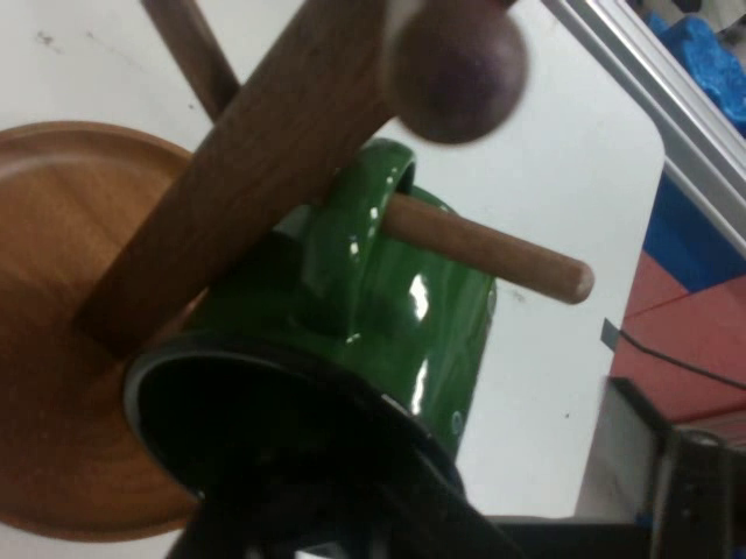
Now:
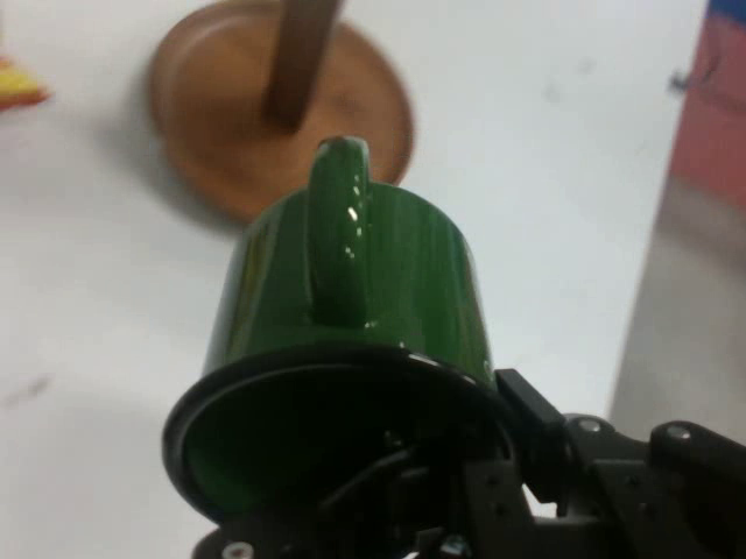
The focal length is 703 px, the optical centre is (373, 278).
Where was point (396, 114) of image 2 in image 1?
hidden
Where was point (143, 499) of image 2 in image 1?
out of view
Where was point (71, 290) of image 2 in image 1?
out of view
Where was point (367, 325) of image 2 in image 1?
moved
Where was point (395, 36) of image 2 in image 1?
hidden
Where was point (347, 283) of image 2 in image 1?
moved
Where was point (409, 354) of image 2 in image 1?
moved
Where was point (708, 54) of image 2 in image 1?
hidden
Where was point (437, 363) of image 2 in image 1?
moved
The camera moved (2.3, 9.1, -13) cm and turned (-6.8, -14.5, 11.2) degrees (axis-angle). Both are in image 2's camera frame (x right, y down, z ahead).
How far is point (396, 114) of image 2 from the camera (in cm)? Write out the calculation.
Match in image 1: hidden, so can't triangulate
Depth by eye: about 42.2 cm
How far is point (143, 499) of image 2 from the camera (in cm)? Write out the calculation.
Match in image 1: out of view, so can't triangulate
Depth by eye: about 32.0 cm
